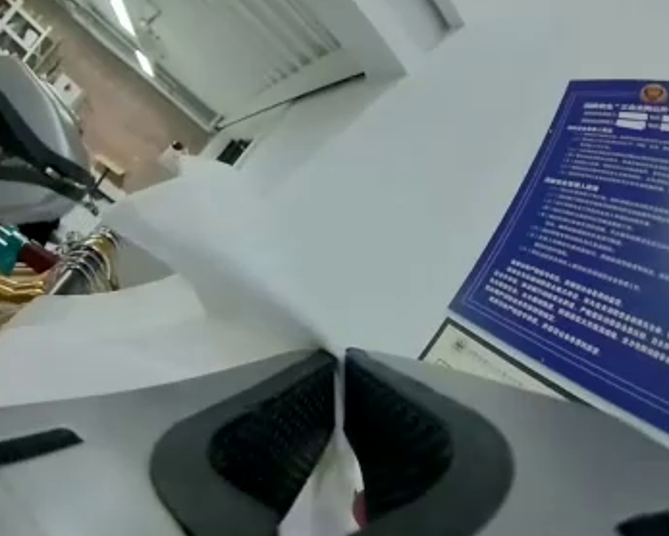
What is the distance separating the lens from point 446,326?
0.369 m

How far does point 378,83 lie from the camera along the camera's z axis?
98.0 centimetres

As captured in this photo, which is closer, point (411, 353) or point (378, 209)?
point (411, 353)

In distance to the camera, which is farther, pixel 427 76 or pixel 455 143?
pixel 427 76

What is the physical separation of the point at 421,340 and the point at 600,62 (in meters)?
0.572

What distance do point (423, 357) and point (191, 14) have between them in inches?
119.51

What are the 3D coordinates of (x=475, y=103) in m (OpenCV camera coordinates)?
(0.310, -0.348, 0.528)

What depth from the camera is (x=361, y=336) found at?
46.3 centimetres

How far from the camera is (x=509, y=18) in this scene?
573 millimetres

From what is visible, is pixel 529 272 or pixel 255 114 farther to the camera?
pixel 255 114

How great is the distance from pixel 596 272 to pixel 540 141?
0.237 metres

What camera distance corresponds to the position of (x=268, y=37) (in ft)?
5.266

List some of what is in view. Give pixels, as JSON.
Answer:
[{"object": "blue poster", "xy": [623, 247]}]

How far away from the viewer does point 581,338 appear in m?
0.247

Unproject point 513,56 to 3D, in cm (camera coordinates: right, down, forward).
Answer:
(42.4, -47.3, 49.7)

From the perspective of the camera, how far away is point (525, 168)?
0.375m

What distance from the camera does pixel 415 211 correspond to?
1.684 feet

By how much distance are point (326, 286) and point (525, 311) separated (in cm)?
37.0
